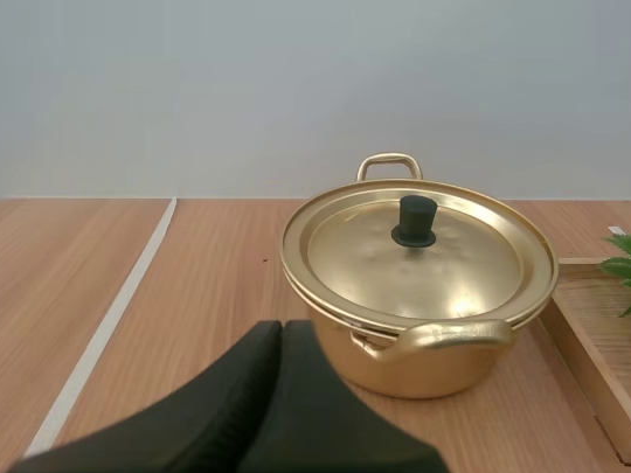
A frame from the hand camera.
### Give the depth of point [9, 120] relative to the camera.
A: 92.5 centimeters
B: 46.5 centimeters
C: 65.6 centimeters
B: 46.5 centimeters

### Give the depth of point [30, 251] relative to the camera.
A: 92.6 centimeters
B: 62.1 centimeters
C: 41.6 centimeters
C: 41.6 centimeters

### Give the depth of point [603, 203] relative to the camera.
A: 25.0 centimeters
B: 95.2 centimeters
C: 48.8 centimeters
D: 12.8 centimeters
C: 48.8 centimeters

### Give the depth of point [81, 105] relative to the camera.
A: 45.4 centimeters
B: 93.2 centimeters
A: 45.4 centimeters

